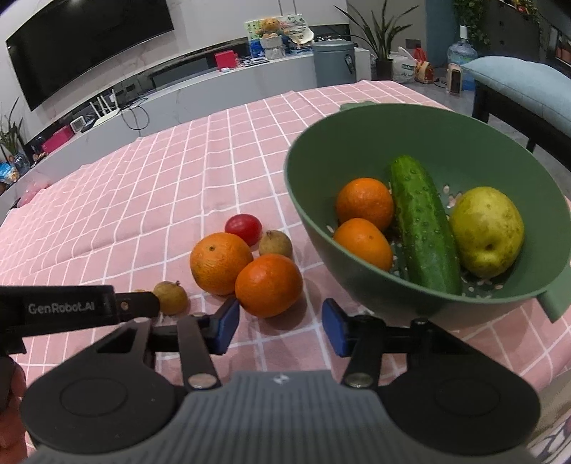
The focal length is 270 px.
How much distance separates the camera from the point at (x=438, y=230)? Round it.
about 14 cm
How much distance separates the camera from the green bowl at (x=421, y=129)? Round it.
about 20 cm
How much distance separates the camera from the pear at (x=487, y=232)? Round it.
about 13 cm
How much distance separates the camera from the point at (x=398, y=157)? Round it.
about 21 cm
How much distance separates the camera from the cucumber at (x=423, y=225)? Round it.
about 15 cm
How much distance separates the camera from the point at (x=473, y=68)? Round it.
about 38 cm
